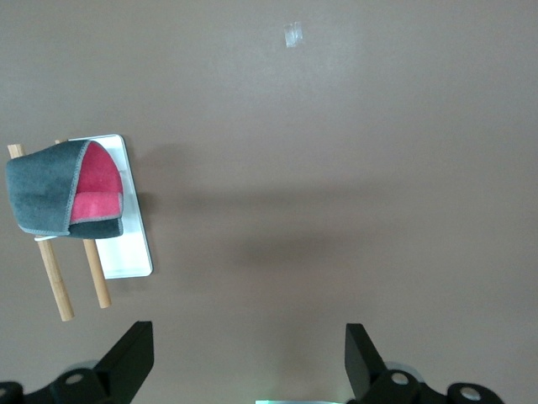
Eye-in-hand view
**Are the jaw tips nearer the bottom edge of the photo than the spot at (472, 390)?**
no

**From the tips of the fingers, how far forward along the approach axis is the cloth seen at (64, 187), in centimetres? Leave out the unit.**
24.7

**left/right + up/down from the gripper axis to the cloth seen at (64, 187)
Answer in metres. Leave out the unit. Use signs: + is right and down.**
-0.250, -0.064

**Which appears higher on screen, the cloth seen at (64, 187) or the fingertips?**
the cloth seen at (64, 187)

